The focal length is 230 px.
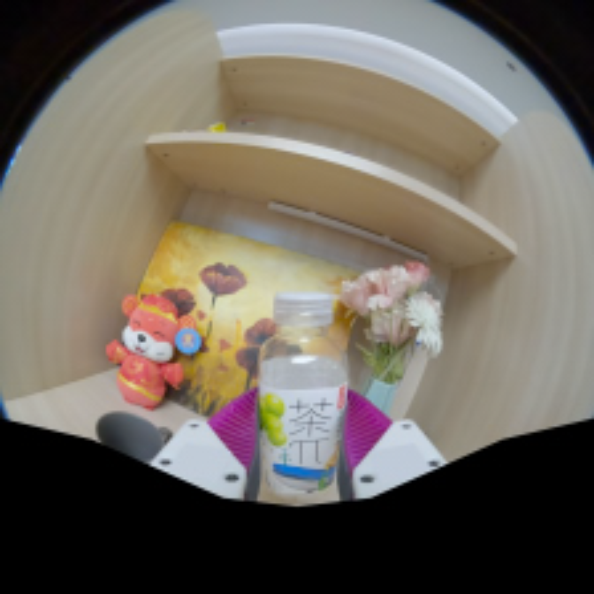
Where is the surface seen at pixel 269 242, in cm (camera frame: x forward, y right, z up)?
(53.6, -6.7, 12.6)

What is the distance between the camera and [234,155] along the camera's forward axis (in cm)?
32.7

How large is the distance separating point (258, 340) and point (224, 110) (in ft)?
2.134

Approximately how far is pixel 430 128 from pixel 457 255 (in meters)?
0.342

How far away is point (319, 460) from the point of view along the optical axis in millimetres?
112

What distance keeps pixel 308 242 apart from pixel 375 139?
0.391m

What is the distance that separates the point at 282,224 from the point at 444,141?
0.508 metres

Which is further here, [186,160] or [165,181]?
[165,181]

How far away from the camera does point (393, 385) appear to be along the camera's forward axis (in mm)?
375

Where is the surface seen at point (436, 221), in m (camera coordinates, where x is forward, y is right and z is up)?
(0.335, 0.240, 0.129)

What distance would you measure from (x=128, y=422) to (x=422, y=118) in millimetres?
808

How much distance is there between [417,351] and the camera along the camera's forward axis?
20.84 inches

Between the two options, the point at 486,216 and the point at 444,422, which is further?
the point at 486,216

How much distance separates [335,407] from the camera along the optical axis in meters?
0.116

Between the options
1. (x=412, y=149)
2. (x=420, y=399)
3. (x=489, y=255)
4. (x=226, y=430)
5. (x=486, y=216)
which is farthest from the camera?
(x=412, y=149)

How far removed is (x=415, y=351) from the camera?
1.736 ft

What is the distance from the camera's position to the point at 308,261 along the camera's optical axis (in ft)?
1.627

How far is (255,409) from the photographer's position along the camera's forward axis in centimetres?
11.8

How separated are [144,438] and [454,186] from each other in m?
0.909

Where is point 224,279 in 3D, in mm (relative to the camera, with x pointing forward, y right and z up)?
(478, -157, 35)

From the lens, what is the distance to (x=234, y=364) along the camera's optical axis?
0.437 metres

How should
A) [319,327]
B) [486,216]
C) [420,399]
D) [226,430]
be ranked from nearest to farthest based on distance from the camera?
[226,430], [319,327], [486,216], [420,399]

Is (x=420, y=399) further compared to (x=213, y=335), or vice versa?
(x=420, y=399)
